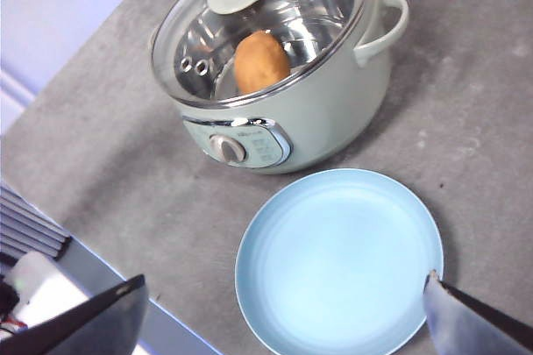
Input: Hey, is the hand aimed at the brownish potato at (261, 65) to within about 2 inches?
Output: nope
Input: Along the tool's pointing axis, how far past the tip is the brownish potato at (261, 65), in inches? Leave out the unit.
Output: 13.2
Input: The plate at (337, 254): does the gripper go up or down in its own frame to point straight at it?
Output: down
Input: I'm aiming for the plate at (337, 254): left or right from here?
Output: right
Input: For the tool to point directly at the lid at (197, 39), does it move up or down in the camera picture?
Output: up
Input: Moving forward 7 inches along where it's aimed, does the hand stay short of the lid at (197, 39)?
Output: yep
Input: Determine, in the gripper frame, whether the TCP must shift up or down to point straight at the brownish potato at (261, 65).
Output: up
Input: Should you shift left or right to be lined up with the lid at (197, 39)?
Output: left
